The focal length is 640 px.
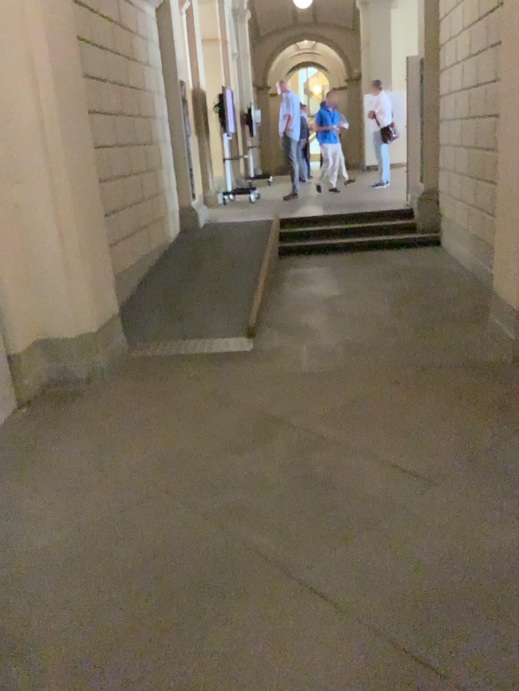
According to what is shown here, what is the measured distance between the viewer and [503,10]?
12.0 feet

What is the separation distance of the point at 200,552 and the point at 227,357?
2198mm

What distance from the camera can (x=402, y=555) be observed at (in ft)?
7.45

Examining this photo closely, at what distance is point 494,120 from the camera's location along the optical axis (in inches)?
174

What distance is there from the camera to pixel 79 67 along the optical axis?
406cm

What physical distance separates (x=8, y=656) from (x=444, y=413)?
2309 mm

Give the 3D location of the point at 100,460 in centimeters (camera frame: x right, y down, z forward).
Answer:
(-78, 57, 314)

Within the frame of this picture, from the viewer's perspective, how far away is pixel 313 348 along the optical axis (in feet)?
14.7

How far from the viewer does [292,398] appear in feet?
12.1

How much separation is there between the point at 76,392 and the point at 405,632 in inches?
106

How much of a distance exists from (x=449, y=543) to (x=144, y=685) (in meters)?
1.16

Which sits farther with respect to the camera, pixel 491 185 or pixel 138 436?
pixel 491 185

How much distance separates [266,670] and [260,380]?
229 cm

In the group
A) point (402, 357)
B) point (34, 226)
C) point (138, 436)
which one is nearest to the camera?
point (138, 436)

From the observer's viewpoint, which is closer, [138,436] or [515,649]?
[515,649]

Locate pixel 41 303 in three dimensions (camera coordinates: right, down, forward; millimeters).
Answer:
(-1355, -259, 3951)

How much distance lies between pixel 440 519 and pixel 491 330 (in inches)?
89.7

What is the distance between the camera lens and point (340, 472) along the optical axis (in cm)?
286

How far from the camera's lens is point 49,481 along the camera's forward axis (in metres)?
2.98

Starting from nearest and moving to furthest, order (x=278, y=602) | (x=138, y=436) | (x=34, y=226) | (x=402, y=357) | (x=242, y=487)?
(x=278, y=602) → (x=242, y=487) → (x=138, y=436) → (x=34, y=226) → (x=402, y=357)

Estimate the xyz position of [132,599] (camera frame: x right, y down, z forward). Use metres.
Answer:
(-0.43, 0.86, 2.16)

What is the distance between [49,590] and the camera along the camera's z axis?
2.24 meters

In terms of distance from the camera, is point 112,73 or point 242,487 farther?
point 112,73
